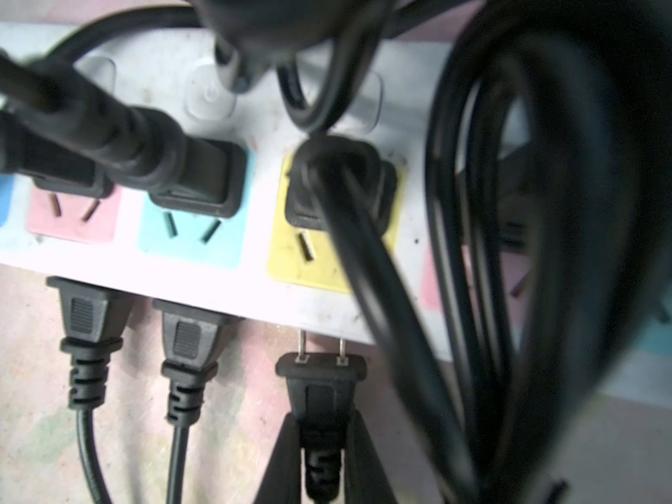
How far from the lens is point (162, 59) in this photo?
0.089 meters

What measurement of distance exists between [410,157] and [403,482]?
10.4 centimetres

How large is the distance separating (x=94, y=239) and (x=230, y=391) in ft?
0.234

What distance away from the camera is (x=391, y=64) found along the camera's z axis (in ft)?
0.271

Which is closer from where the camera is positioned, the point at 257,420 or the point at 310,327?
the point at 310,327

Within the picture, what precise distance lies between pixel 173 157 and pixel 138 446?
0.382ft

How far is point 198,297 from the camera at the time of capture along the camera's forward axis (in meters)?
0.086

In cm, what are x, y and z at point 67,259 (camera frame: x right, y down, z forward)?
(-9.3, 0.2, 9.1)

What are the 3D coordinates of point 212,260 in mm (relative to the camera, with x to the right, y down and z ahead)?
(-39, 3, 86)

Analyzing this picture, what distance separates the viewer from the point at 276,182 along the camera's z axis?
84 mm

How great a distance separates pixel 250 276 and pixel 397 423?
0.072 metres

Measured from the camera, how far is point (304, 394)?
83 mm

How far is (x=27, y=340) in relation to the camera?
117 millimetres

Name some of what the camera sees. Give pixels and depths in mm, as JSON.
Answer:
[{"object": "white power strip", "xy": [258, 301], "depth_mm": 85}, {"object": "black plug", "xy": [321, 371], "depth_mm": 83}]

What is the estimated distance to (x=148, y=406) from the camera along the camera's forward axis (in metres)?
0.111

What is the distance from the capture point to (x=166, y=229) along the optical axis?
8.7cm

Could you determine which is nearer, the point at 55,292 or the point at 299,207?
the point at 299,207

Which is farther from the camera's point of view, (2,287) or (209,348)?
(2,287)
